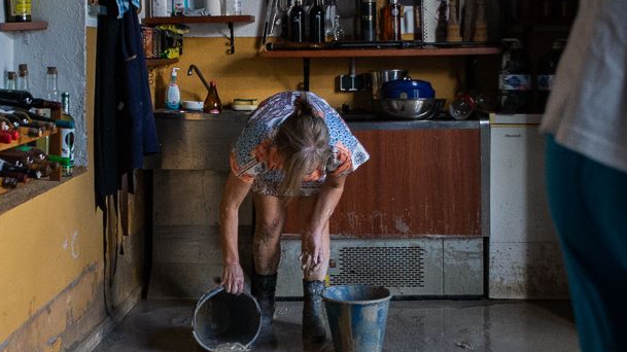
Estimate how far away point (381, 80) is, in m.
5.98
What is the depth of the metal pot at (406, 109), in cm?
544.9
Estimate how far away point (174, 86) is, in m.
5.70
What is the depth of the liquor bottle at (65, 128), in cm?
445.7
